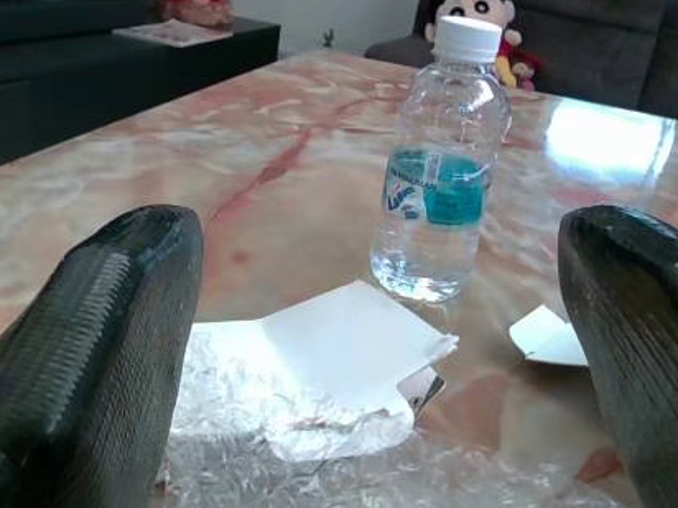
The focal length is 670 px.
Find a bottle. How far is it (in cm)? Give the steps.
Pixel: (453, 124)
Edge pixels: (409, 296), (479, 22)
Size in the image = √((479 - 409)² + (296 - 22)²) = 283 px
True size ≈ 13.3 cm
Depth = focal length × true size / size in the image = 670 × 13.3 / 283 = 31.5 cm
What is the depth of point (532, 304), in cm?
33.8
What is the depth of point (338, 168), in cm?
49.0
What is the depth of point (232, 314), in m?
0.295
